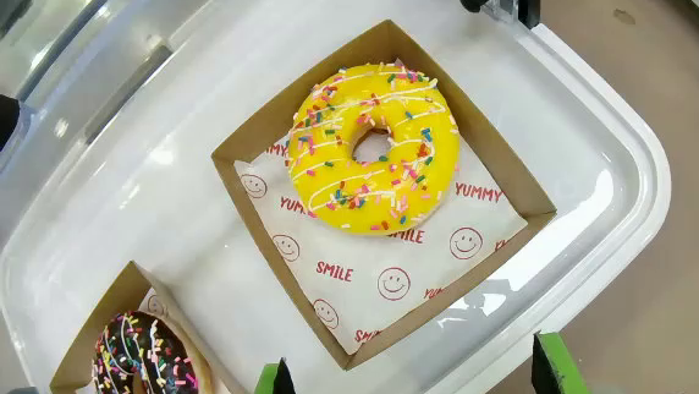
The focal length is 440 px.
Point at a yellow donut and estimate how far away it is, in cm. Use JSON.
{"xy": [381, 197], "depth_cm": 21.3}
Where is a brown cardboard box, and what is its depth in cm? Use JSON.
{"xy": [384, 44], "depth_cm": 24.0}
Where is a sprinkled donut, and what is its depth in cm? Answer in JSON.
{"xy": [137, 348], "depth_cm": 22.2}
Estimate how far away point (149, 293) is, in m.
0.262
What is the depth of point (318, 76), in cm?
23.9
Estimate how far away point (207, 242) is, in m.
0.265
